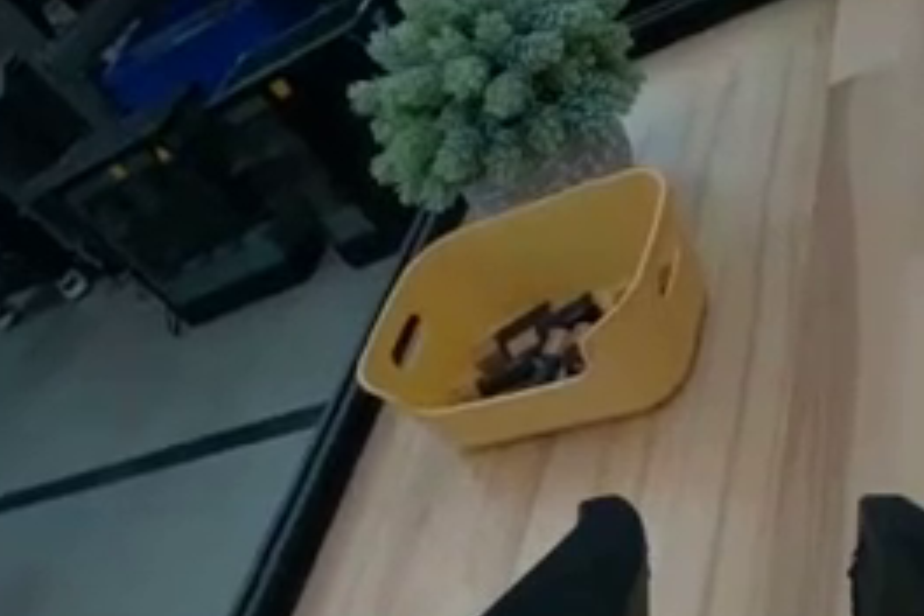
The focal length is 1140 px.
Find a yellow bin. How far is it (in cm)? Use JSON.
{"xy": [593, 239], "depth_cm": 53.2}
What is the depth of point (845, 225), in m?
0.50
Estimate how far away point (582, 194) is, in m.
0.52
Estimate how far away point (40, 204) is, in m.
3.17
